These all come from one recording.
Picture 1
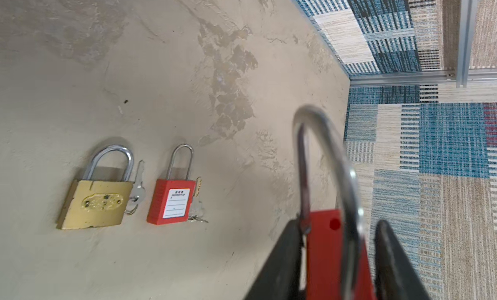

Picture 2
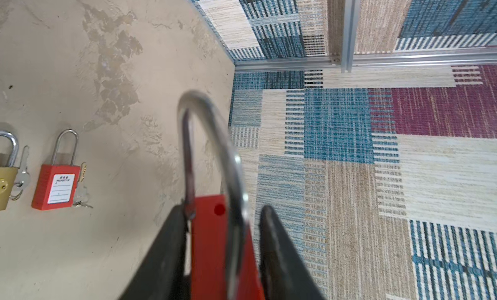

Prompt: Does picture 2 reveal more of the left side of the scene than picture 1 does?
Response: no

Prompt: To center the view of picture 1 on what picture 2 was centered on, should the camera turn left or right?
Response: right

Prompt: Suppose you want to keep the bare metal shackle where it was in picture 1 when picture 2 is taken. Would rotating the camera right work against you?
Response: yes

